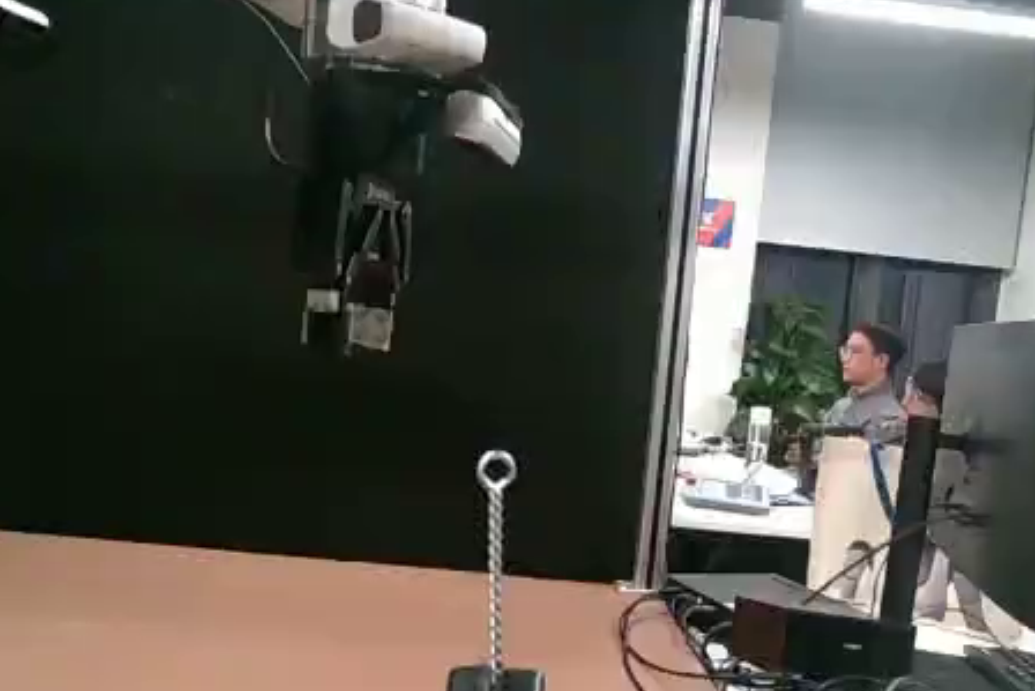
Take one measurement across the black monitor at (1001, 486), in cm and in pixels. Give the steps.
Actual size ≈ 31.6 cm
Edges: (987, 594), (1023, 321)
Size in the image = √((1023 − 987)² + (594 − 321)²) = 275 px
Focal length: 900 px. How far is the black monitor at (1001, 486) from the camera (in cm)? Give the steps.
Distance = focal length × actual size ÷ size in the image = 900 × 31.6 ÷ 275 = 103.4 cm
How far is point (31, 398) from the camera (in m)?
1.33
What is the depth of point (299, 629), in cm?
105.7
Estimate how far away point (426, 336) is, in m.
1.34
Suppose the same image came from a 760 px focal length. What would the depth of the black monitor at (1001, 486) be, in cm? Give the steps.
Distance = focal length × actual size ÷ size in the image = 760 × 31.6 ÷ 275 = 87.3 cm
